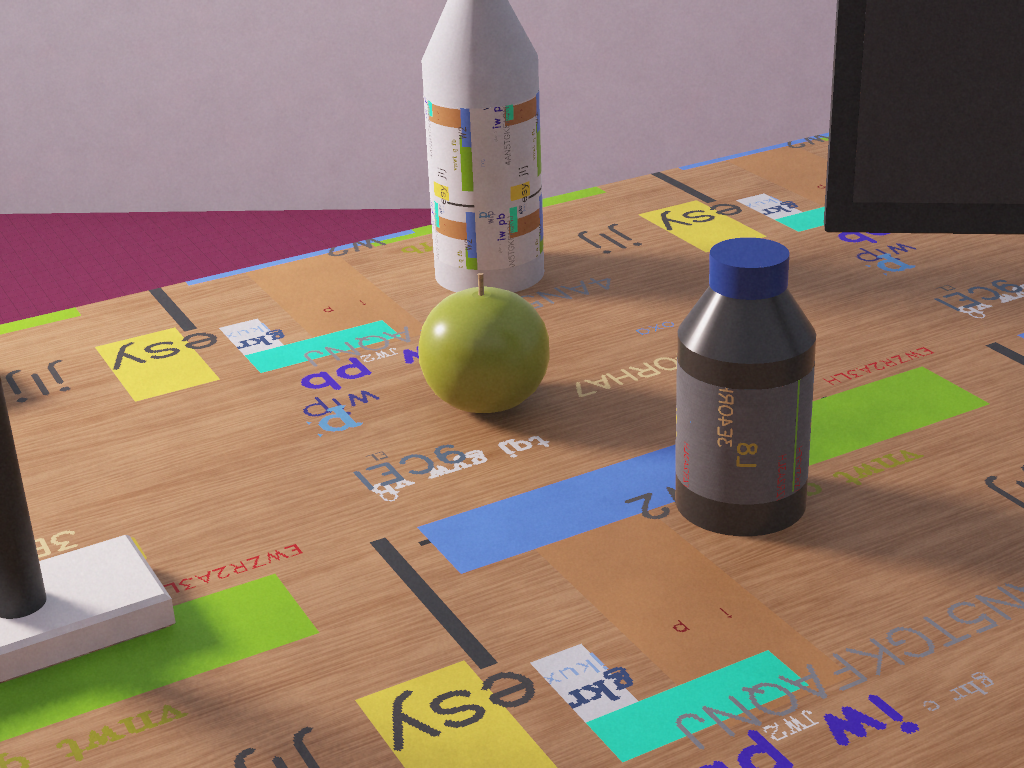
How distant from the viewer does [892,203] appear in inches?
21.55

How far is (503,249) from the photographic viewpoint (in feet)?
2.712

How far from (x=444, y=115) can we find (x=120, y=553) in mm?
306

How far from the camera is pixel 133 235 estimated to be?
3052 millimetres

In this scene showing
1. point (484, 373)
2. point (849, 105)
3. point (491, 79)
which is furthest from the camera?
point (491, 79)

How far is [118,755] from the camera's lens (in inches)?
20.42

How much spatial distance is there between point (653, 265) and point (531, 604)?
0.325 metres

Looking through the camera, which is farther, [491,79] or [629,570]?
[491,79]

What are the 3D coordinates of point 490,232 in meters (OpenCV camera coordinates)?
(-0.011, -0.080, 0.821)

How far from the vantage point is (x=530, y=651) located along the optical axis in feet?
1.839

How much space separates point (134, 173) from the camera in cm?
312.7

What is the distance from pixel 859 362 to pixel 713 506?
6.67 inches

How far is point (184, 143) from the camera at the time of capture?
10.144 ft

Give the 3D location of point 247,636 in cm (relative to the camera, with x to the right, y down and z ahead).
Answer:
(-9.7, 9.3, 57.5)

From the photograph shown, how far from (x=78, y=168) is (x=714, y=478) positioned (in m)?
2.728

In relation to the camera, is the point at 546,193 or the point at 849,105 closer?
the point at 849,105

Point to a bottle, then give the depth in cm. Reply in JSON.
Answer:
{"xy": [744, 395], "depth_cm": 59.3}

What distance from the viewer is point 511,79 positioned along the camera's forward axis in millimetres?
788
